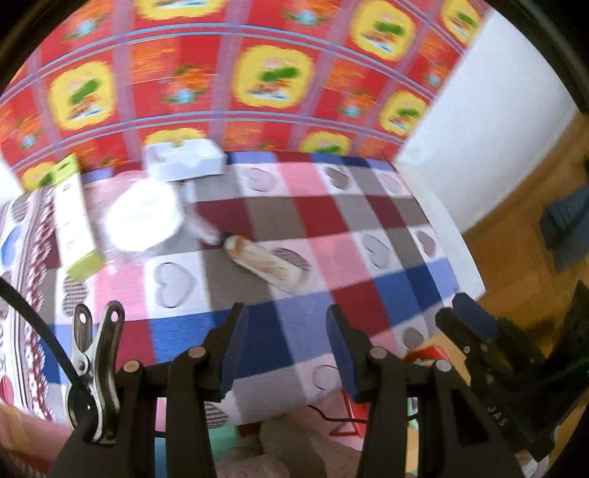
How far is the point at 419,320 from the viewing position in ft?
0.97

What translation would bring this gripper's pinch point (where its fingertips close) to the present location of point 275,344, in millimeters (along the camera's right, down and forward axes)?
(-11, 68, 104)

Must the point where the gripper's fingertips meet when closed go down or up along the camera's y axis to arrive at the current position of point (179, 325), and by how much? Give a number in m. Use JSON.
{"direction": "down", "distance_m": 0.046}

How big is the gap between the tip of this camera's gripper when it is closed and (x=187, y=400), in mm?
84

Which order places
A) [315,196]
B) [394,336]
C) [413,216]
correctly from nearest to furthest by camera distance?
[394,336] → [315,196] → [413,216]

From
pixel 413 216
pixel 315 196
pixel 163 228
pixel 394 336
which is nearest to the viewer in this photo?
pixel 163 228

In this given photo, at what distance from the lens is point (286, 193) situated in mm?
349

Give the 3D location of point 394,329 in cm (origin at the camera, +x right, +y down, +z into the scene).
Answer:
(15.4, 11.0, 27.9)

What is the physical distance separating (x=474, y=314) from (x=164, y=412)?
0.30 meters

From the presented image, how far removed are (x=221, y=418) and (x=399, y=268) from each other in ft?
1.08

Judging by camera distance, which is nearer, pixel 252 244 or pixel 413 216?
pixel 252 244

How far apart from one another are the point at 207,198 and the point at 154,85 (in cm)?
19.4

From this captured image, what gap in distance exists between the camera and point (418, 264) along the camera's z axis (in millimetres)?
352

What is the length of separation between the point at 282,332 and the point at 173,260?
0.509 ft

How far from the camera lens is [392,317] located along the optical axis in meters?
0.29

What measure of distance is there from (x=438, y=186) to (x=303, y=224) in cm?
70.0

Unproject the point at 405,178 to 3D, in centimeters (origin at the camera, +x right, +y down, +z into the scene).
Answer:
(29.6, -17.9, 48.1)

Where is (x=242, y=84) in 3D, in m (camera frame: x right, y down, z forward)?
(-0.063, -0.245, 0.261)

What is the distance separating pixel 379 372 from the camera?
65 millimetres

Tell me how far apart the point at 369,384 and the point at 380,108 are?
18.29 inches

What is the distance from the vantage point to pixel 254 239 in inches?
11.55

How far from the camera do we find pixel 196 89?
0.804 ft

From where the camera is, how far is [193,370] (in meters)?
0.07

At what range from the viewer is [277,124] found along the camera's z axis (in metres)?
0.35

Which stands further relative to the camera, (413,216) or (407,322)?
(413,216)

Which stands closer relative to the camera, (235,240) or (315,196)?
(235,240)

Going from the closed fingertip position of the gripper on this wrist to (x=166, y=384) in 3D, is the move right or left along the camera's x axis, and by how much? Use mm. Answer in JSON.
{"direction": "left", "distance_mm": 42}
